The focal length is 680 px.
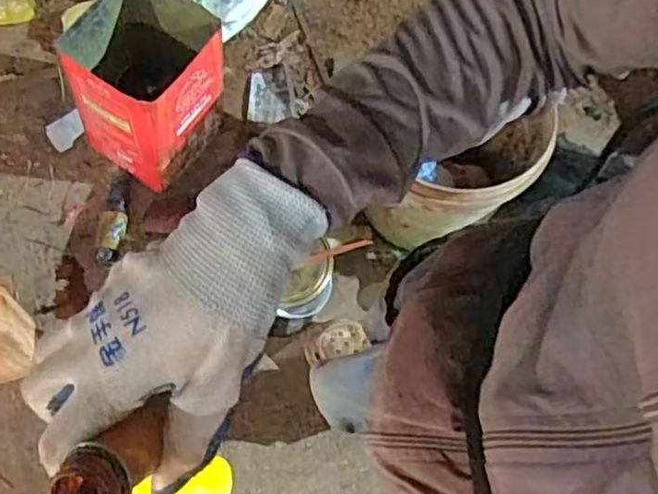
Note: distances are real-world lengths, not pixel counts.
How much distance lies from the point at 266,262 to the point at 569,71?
187mm

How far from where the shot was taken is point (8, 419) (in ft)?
4.010

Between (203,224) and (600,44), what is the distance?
0.641 feet

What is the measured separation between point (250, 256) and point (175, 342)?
0.155 feet

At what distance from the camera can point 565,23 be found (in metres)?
0.337

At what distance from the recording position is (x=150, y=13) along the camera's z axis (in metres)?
1.318

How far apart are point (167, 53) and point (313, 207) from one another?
4.067ft

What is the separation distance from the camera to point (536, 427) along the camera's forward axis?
32.9 cm

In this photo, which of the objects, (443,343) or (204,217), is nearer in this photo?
(204,217)

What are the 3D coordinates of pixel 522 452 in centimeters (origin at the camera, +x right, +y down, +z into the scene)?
(8.0, 8.9, 33.0)

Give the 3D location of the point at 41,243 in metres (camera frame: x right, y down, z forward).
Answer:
(-0.599, -0.005, 1.338)

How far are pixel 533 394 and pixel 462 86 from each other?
0.469 feet

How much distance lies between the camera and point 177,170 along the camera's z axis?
140.7cm

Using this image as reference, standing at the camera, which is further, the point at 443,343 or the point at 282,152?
the point at 443,343

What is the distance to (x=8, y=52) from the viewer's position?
148.0 cm

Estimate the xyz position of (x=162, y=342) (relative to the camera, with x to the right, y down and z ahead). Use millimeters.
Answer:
(-70, 40, 278)

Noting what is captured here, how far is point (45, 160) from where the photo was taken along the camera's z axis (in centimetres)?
140.0

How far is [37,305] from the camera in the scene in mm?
1307

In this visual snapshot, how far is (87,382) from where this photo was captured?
278 millimetres

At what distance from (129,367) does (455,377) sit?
199 mm
